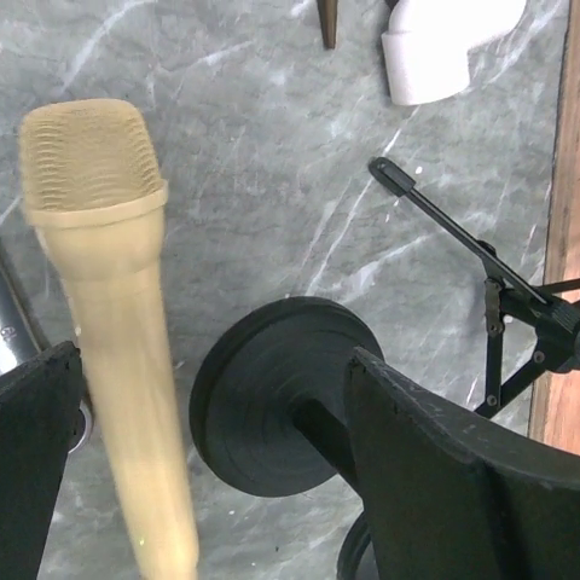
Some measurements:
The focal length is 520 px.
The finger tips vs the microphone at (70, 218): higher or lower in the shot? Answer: lower
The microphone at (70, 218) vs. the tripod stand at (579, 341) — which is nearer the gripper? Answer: microphone
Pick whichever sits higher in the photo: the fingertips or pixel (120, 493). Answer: the fingertips
